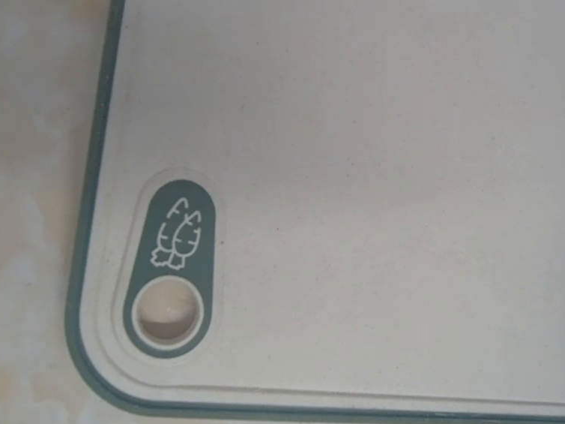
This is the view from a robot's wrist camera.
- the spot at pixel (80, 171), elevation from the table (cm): 0.0
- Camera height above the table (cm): 20.9
